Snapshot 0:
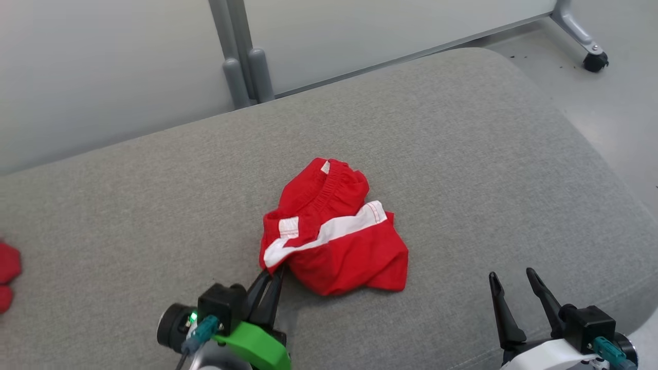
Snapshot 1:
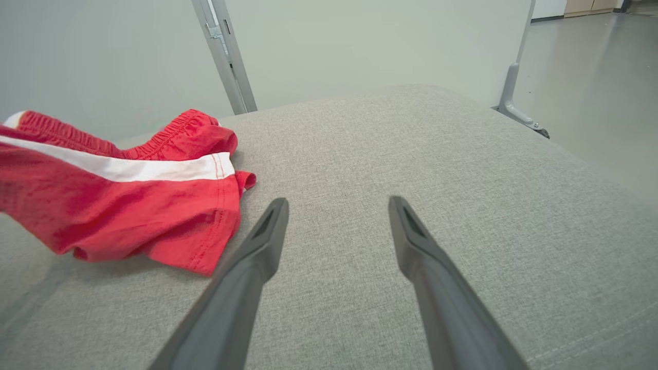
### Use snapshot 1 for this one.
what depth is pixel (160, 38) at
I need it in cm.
61.2

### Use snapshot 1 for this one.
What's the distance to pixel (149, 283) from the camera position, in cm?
19.2

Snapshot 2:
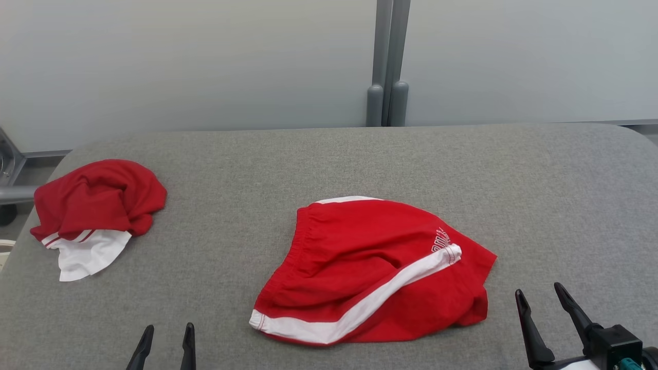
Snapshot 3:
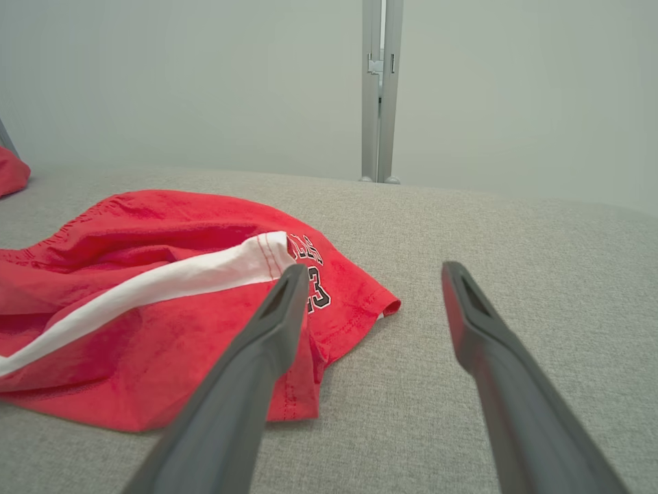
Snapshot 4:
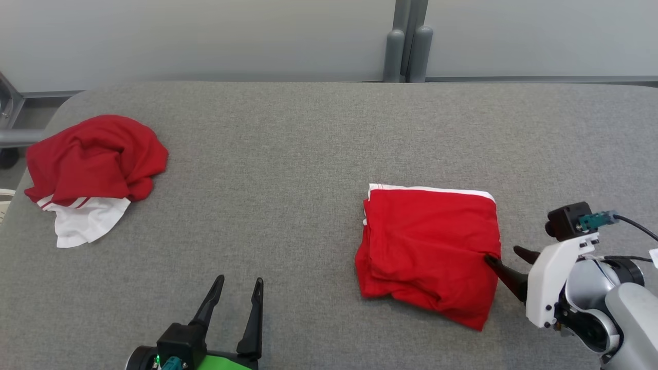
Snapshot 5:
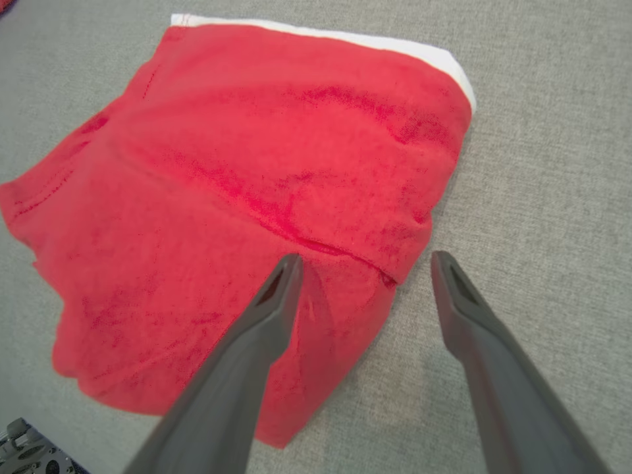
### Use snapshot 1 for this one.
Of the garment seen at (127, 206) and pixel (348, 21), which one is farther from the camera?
pixel (348, 21)

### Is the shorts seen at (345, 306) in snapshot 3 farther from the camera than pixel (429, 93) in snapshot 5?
yes

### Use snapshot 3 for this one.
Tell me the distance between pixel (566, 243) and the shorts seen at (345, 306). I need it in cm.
24.1

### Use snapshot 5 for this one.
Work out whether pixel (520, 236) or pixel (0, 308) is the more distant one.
pixel (0, 308)

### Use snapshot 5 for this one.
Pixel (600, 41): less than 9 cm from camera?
no

